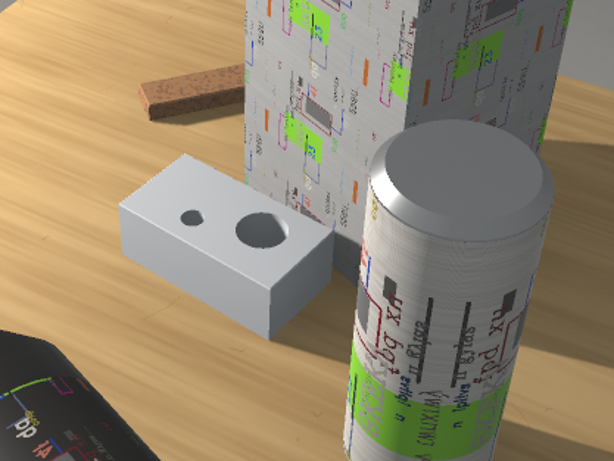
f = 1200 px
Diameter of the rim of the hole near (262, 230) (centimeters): 2
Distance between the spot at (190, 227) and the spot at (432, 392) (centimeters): 14
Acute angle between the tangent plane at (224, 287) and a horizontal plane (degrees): 90
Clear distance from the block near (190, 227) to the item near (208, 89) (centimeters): 6
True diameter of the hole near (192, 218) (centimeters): 1
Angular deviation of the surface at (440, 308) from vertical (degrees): 0
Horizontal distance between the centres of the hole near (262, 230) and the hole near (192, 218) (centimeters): 3
